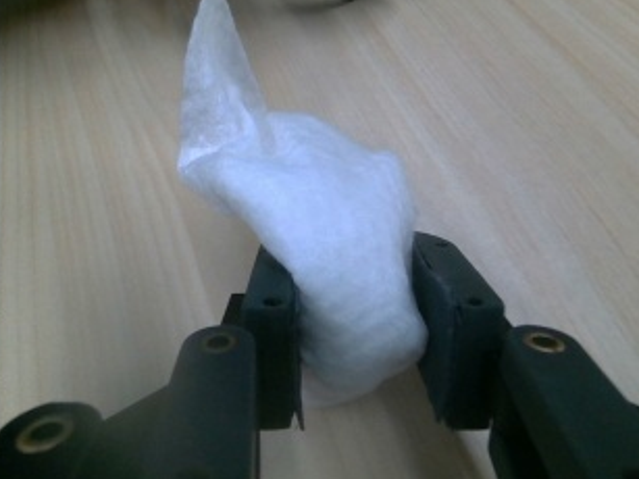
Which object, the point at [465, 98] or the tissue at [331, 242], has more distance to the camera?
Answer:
point at [465, 98]
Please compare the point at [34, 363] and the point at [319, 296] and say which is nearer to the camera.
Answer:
point at [319, 296]
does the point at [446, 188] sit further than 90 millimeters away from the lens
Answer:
Yes.
